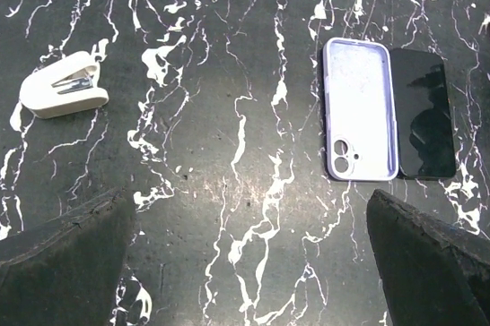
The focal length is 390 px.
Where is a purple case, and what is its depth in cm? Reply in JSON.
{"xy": [360, 109], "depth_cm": 40.6}
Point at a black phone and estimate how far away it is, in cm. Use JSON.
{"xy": [423, 114], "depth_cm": 42.0}
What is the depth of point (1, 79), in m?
0.336
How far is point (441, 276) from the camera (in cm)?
9.0
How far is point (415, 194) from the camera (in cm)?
40.6
